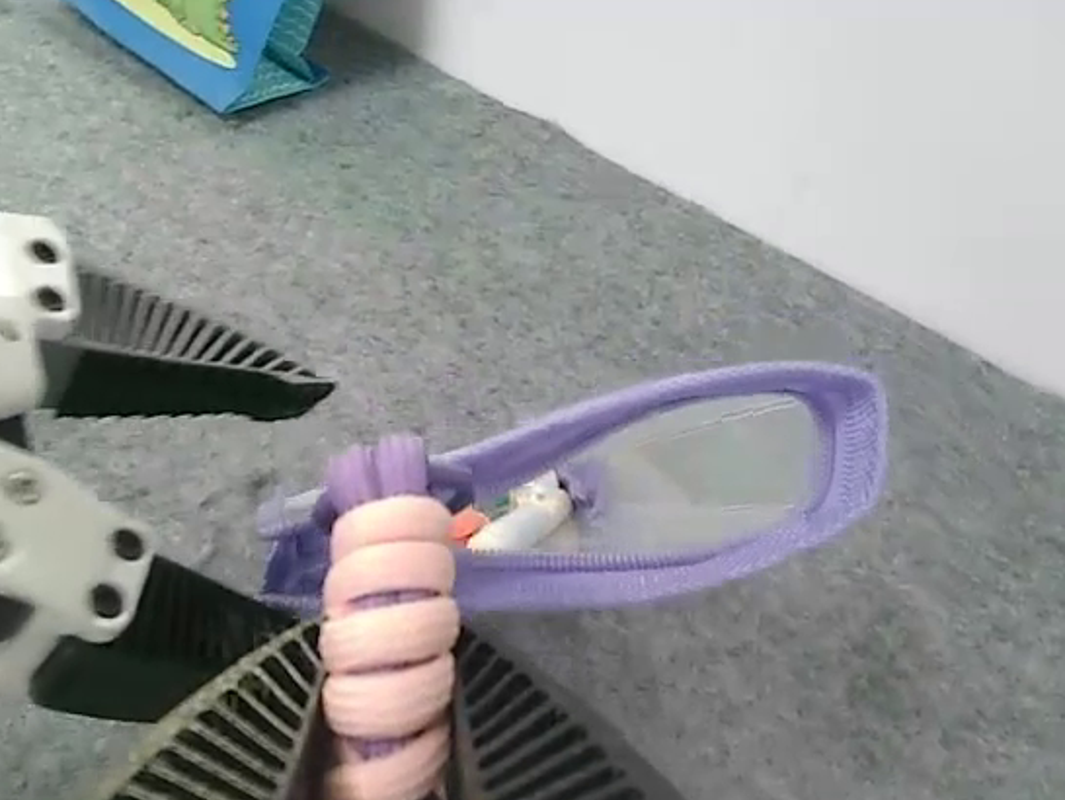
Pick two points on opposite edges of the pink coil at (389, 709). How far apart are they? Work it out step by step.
True size ≈ 1.5 cm
Edge pixels: (322, 709), (445, 709)
Apparent size = 445 - 322 = 123 px
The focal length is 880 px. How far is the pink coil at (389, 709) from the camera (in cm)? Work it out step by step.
Depth = focal length * true size / apparent size = 880 * 1.5 / 123 = 10.7 cm
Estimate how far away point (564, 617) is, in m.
0.34
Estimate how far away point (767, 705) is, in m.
0.33
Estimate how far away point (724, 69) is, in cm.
47.1
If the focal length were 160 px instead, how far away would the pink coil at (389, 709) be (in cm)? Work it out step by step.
Depth = focal length * true size / apparent size = 160 * 1.5 / 123 = 2.0 cm
